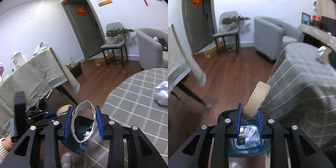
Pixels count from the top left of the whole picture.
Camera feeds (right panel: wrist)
1. What distance is the round table @ (x=308, y=77) from the camera at? No need to be exact. Tell me briefly.
14 cm from the camera.
2. Work out whether pixel (x=245, y=100) or the blue bin @ (x=247, y=148) is the more distant one. Tell me briefly.
Farther: pixel (x=245, y=100)
3. Pixel (x=259, y=32) — depth? No need to be exact. Tell me briefly.
Roughly 92 cm.
4. From the camera, how far is pixel (x=240, y=98)? No need to be exact. Tell me briefly.
The depth is 73 cm.
5. How far does pixel (x=210, y=34) lie from the point of view of this shot? No need to be exact. Tell me briefly.
It's about 196 cm away.
